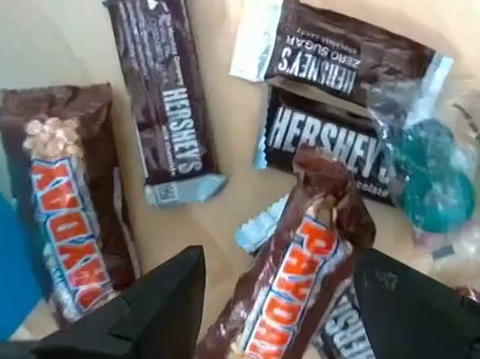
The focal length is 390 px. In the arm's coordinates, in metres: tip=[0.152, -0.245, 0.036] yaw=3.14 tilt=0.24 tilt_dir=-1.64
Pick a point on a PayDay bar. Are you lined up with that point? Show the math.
PayDay bar: pixel (285, 278)
Spot straight below the gripper: (276, 244)
Offset right in the picture ~ 0.003 m
Offset up in the picture ~ -0.011 m
Picture right, in the arm's axes = (cos(yaw), sin(yaw)) = (cos(3.14), sin(3.14)) = (-1.000, 0.002)
Picture up, in the arm's axes = (-sin(yaw), cos(yaw)) = (-0.002, -1.000)
Move = offset right * picture right + offset up * picture up = 0.003 * (-1.000, 0.002) + (-0.011) * (-0.002, -1.000) = (-0.003, 0.011) m
New position = tip + move = (0.152, -0.245) + (-0.003, 0.011) = (0.149, -0.234) m
Distance to move = sqrt((-0.003)**2 + 0.011**2) = 0.011 m
Lined up (within 0.02 m)? 0.011 < 0.02, so yes
